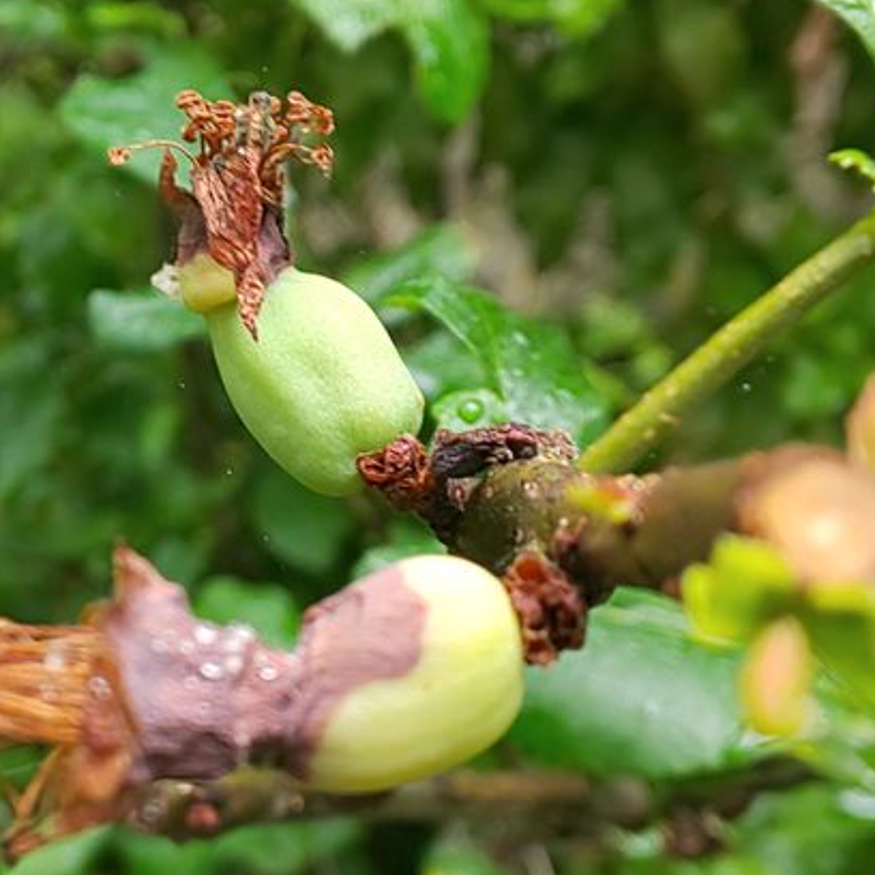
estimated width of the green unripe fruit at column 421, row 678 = 13 millimeters.
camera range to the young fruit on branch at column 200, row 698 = 94 millimeters.
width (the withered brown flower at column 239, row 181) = 13 millimeters.
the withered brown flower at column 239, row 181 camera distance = 117 millimeters.
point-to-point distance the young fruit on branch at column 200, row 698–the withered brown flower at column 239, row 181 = 37 millimeters.
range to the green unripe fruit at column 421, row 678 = 94 millimeters.
